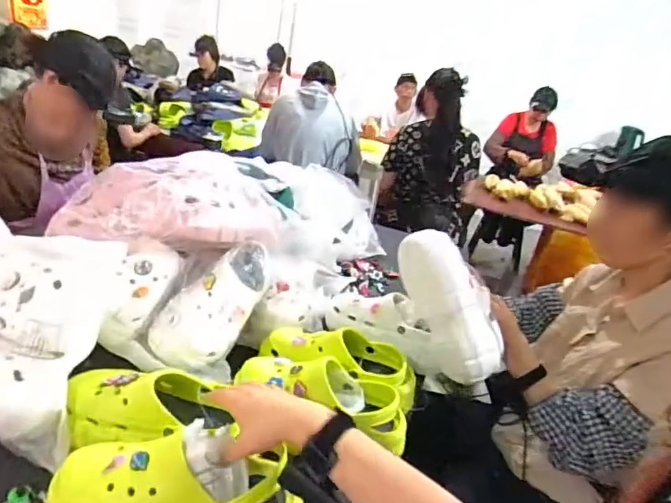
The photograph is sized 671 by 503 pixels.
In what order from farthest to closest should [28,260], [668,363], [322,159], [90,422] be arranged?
[322,159], [668,363], [28,260], [90,422]

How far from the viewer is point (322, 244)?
109.8 centimetres

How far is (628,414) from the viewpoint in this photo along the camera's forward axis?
79.2 cm

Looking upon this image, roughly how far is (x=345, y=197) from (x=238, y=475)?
0.71m

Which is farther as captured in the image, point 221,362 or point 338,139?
point 338,139

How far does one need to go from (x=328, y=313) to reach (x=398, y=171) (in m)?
1.48

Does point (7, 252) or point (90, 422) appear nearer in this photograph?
point (90, 422)

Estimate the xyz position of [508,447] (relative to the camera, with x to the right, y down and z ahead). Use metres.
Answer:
(0.359, 0.406, 1.023)

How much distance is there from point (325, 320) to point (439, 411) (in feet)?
2.10

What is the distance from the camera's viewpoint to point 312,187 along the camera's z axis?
1.10 meters

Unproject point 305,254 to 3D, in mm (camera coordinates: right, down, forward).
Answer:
(-66, 6, 1092)

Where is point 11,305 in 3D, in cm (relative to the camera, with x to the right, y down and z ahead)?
(-41.0, 6.9, 62.5)

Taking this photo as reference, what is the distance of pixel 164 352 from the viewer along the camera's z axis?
69.0cm

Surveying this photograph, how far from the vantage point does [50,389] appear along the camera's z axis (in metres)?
0.60

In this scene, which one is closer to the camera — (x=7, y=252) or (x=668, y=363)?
(x=7, y=252)

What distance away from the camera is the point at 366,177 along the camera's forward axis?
57.68 inches

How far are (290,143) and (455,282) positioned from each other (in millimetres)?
1645

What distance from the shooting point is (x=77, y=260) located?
69.1cm

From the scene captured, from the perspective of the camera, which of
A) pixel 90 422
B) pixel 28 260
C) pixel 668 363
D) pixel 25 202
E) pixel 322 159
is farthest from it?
pixel 322 159

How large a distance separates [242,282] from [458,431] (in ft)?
2.94

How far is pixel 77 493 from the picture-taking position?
1.641 feet

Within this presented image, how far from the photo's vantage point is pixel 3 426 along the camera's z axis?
1.884ft

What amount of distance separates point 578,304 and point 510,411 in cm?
26.0
